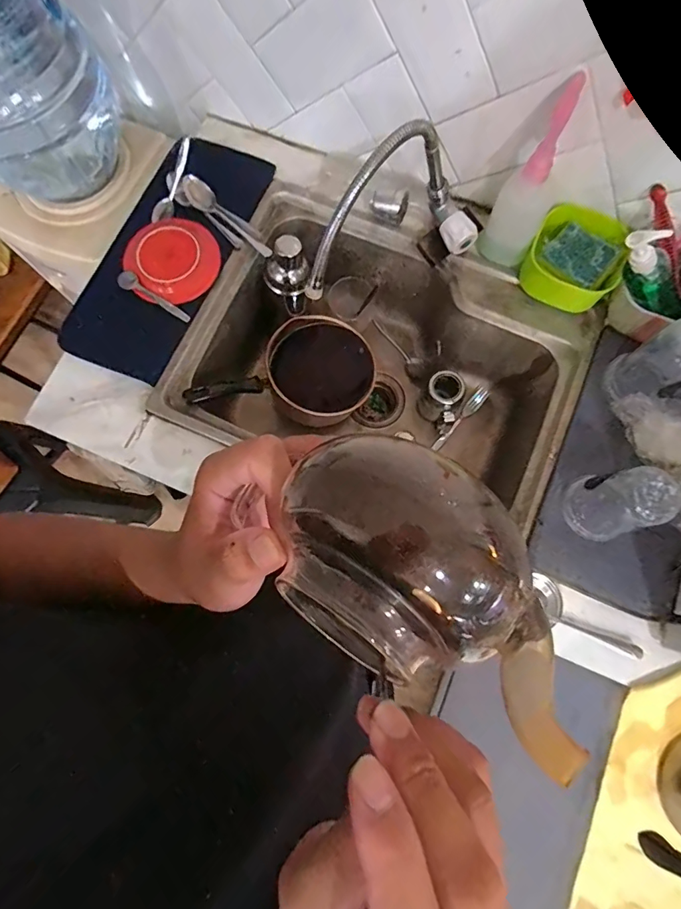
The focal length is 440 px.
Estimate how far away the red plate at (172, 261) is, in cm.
66.4
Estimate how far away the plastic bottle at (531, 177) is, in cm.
58.4
